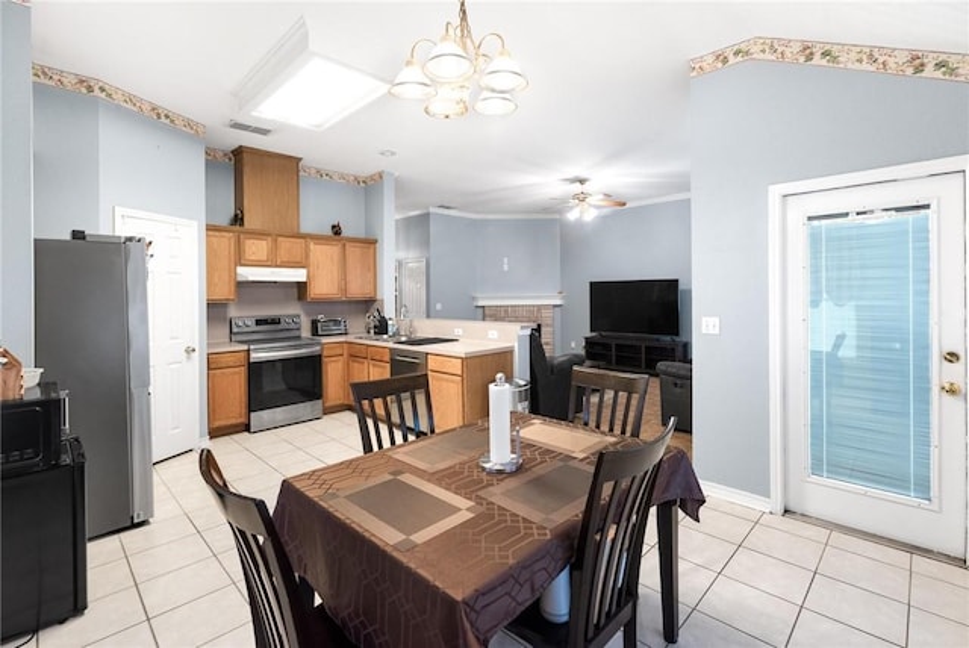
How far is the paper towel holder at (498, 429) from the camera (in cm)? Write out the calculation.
Endpoints: (503, 373), (491, 472)
Physical size ~ 33.8 cm
Size in pixels = sqrt((503 - 491)**2 + (472 - 373)**2) = 100 px
Focal length ~ 470 px
Distance from the camera = focal length * physical size / size in pixels = 470 * 33.8 / 100 = 158.9 cm
